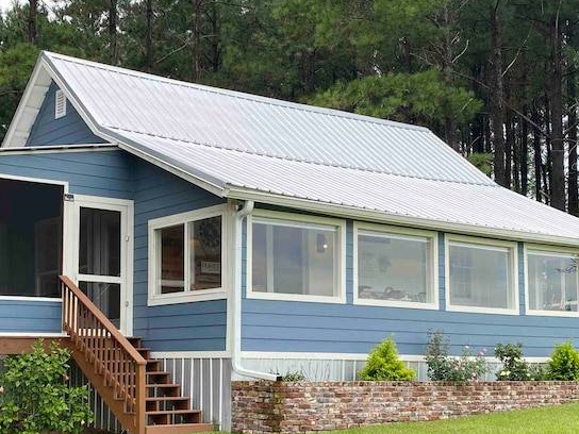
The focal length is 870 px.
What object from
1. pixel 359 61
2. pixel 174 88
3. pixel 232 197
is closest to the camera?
pixel 232 197

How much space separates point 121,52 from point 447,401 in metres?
18.1

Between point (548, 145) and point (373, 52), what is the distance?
34.9 ft

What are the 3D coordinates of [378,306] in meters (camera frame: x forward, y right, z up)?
(12.90, 1.29, -1.34)

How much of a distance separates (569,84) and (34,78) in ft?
67.5

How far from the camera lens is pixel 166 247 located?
12427 millimetres

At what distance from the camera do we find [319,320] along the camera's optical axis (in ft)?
39.8

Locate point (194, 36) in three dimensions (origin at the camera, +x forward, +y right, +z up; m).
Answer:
(27.63, -3.03, 5.62)

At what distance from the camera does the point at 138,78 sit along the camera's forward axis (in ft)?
54.2

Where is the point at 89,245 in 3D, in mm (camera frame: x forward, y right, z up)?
(12709, -2966, -418)

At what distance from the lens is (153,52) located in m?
27.2

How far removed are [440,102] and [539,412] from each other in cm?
1376

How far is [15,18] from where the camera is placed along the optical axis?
26366mm

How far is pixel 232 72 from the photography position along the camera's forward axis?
27.6m

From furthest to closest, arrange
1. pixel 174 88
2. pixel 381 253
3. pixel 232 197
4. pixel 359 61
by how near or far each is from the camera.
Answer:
pixel 359 61 > pixel 174 88 > pixel 381 253 > pixel 232 197

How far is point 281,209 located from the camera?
1177cm

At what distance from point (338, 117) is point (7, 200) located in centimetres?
871

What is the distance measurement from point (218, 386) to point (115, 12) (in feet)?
54.6

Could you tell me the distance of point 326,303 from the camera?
12.2 m

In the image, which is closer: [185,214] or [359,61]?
[185,214]

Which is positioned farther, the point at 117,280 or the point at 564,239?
the point at 564,239

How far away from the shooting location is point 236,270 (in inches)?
437

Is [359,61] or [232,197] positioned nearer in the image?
[232,197]
